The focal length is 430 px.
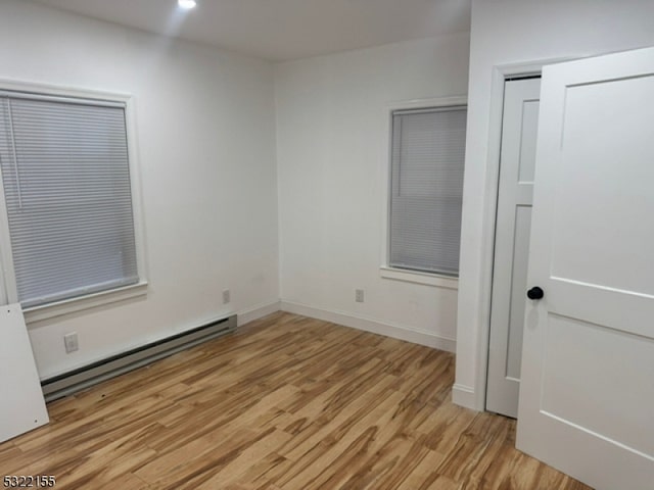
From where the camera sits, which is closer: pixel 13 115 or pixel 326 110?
pixel 13 115

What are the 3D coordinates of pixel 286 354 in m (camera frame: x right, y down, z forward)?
(-0.35, 0.96, 3.77)

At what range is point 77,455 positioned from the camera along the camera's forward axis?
96.0 inches

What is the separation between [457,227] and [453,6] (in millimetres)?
1666

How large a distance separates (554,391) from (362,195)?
2.42 m

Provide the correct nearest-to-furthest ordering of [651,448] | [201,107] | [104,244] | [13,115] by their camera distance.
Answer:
[651,448], [13,115], [104,244], [201,107]

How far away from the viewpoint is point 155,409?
2.91 meters

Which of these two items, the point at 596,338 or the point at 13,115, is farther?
the point at 13,115

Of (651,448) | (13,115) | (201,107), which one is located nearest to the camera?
(651,448)

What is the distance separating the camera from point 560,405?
2.26m

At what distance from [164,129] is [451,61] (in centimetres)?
241

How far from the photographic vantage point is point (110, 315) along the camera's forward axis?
3355mm

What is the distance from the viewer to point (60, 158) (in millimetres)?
2982

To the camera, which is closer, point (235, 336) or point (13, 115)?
point (13, 115)

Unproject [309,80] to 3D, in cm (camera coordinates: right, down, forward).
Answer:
(-18, -165, 433)

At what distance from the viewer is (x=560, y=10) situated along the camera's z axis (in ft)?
7.48

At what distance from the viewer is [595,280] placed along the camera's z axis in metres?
2.08

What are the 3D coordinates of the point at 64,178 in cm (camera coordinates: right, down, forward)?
(-183, -47, 301)

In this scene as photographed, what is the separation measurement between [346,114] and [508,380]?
2.70 m

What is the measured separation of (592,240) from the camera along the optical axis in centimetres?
207

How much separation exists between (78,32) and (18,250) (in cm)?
155

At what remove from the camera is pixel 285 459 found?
2.40m

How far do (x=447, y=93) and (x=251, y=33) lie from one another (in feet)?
5.41
